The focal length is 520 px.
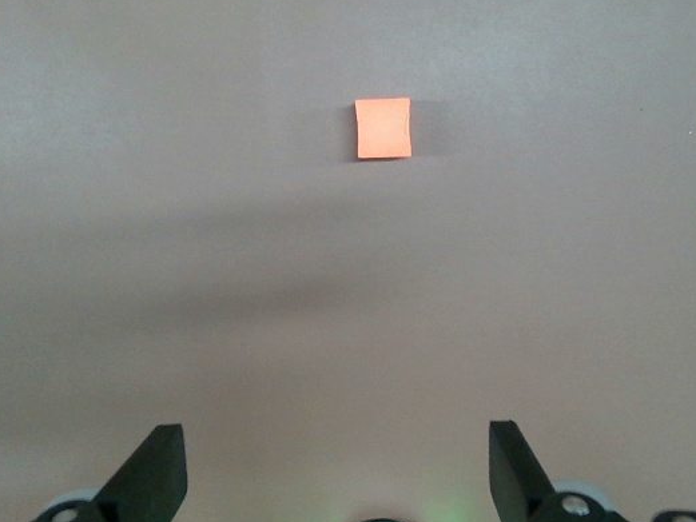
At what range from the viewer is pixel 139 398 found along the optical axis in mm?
734

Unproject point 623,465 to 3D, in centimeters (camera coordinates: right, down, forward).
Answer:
(38.2, 28.4, 70.6)

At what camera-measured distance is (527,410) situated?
695 mm

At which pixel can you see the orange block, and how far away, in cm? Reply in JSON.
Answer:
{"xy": [384, 127], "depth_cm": 56.9}

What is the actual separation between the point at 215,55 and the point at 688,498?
86.4 cm

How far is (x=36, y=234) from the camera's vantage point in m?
0.68

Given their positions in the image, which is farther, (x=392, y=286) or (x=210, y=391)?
(x=210, y=391)

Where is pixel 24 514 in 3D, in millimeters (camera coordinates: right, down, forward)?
(-481, 378, 802)

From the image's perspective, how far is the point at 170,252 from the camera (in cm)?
67.3

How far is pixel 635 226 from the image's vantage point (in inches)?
24.31

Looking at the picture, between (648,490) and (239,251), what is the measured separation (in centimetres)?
65.5

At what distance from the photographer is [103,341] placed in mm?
714

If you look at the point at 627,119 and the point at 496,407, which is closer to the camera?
the point at 627,119

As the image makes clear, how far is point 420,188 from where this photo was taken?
0.63m

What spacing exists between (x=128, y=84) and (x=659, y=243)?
675mm

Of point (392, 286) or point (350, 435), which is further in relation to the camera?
point (350, 435)

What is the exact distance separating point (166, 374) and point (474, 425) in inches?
16.81

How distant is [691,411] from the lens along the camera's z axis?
0.68 metres
